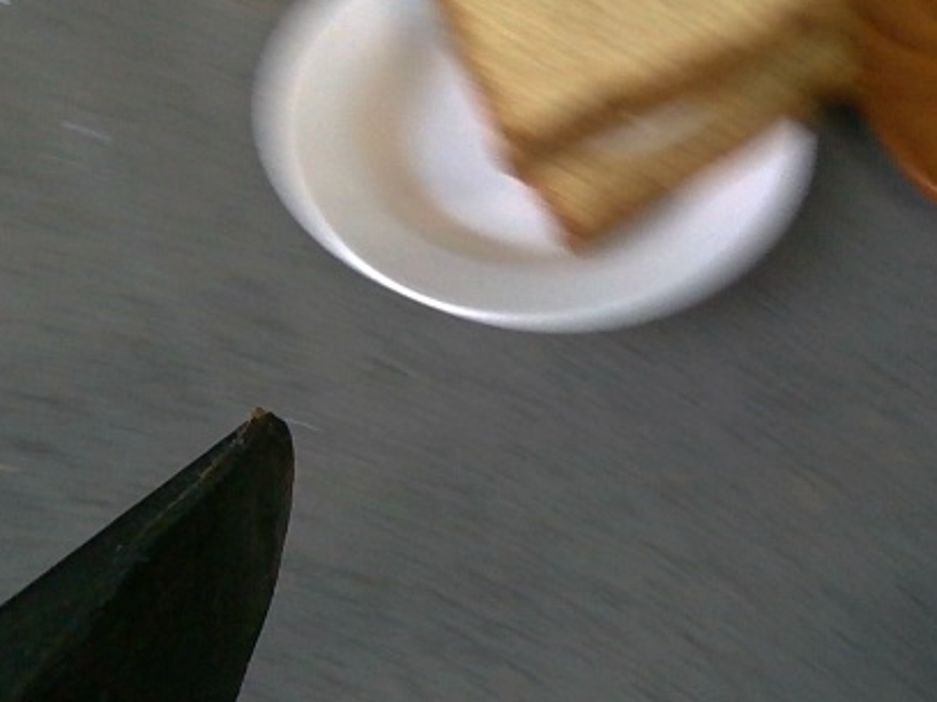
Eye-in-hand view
Prompt: Does the TCP fall short of the plate near (371,132) after 20 cm along its heading? Yes or no?
Response: yes

Prompt: how far sideways is the plate near (371,132) from the tool tip
(Unit: centimetres)
Response: left by 8.3

